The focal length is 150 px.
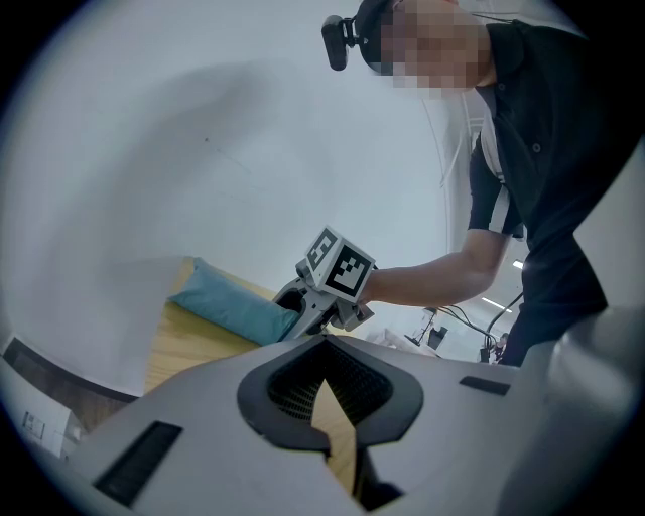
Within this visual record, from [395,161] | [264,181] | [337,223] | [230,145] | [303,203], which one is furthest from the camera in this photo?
[395,161]

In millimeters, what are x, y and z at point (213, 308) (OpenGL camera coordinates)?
(-150, -68, -178)

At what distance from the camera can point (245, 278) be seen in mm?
417

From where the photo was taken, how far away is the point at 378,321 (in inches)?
44.28

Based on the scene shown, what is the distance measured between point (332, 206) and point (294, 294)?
382 mm

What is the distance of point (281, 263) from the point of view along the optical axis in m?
0.48

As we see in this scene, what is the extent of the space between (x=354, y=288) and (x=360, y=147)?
0.58 m

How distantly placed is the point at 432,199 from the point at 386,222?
2.725 ft

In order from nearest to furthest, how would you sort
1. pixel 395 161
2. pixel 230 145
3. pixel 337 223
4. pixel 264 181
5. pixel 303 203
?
pixel 230 145 < pixel 264 181 < pixel 303 203 < pixel 337 223 < pixel 395 161

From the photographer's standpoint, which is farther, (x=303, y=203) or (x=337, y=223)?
(x=337, y=223)

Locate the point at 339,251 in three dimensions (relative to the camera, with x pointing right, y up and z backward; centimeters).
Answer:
(1.8, 0.9, -16.6)

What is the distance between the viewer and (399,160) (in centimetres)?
69.4

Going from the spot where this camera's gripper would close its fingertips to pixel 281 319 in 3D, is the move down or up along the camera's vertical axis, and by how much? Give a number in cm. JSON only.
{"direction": "down", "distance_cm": 3.3}

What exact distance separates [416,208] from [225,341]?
4.171 ft

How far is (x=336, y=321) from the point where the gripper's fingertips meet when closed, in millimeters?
130

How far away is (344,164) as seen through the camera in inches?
19.48

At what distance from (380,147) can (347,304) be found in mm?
716

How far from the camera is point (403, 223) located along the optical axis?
927 mm

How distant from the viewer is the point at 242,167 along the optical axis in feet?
1.02

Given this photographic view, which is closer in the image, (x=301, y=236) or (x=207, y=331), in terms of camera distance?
(x=207, y=331)

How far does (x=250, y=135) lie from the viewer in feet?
0.95

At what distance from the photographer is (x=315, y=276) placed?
0.569ft

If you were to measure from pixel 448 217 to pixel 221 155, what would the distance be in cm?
231.0

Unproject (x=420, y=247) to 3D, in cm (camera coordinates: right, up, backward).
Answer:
(91.8, 11.1, -128.6)

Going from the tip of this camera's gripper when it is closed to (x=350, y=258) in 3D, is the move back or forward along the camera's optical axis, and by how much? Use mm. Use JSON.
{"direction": "forward", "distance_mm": 65}

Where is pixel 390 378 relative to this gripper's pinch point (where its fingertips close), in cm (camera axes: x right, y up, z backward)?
(2.5, -0.5, 5.1)

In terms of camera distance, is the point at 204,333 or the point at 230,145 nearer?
the point at 204,333
